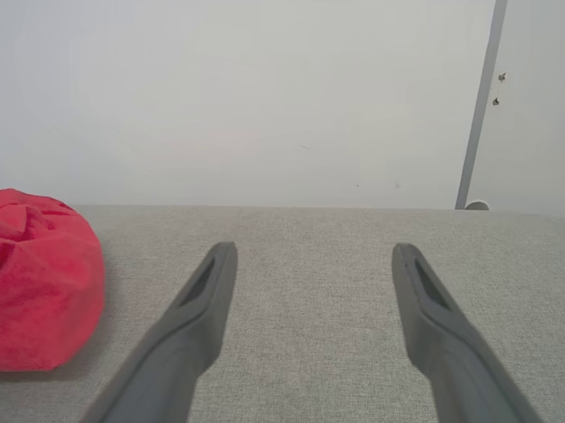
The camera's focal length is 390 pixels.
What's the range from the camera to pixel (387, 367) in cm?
I'd estimate 25.9 cm.
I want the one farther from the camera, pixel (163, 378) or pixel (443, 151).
Pixel (443, 151) sits farther back.
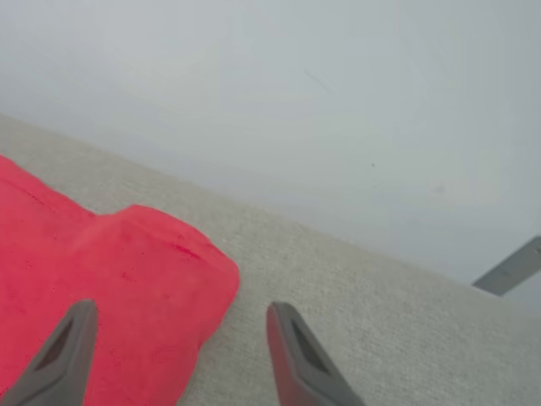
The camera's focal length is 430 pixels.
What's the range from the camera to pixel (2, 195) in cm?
I'd estimate 25.8 cm.
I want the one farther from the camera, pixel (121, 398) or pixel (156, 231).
Pixel (156, 231) sits farther back.
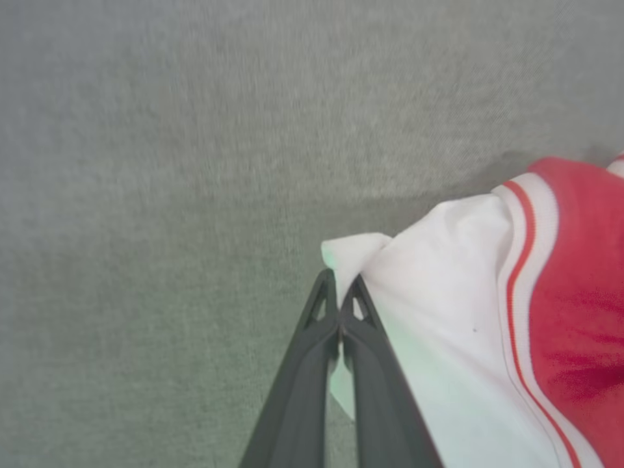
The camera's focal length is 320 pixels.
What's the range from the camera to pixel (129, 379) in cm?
I'd estimate 15.0 cm.
